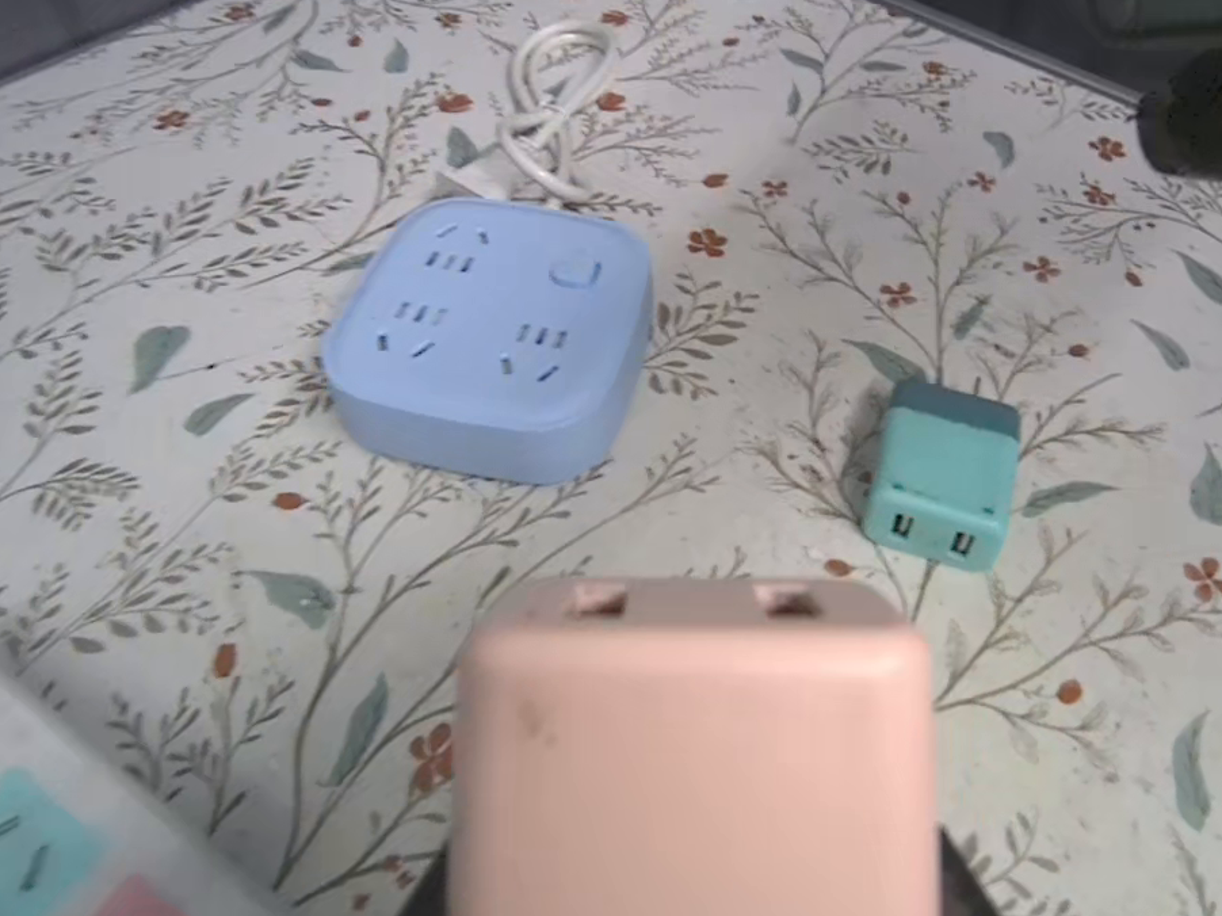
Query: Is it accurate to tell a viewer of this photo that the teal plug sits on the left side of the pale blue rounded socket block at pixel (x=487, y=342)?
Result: no
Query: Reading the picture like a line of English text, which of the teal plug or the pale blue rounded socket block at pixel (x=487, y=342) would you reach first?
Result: the pale blue rounded socket block
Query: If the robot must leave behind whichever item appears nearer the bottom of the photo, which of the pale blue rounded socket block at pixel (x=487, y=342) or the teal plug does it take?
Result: the pale blue rounded socket block
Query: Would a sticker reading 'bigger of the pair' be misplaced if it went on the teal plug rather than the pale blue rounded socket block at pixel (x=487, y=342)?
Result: yes
